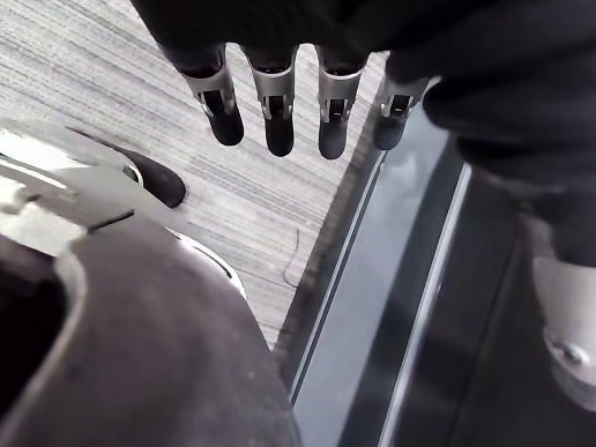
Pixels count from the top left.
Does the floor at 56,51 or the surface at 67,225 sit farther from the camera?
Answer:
The floor at 56,51
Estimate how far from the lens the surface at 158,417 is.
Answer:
7.0 cm
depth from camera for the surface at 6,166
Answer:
15.8 cm
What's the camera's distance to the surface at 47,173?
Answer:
19.2 cm
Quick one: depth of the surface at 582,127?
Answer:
5.2 cm
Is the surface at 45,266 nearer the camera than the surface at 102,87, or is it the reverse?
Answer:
The surface at 45,266
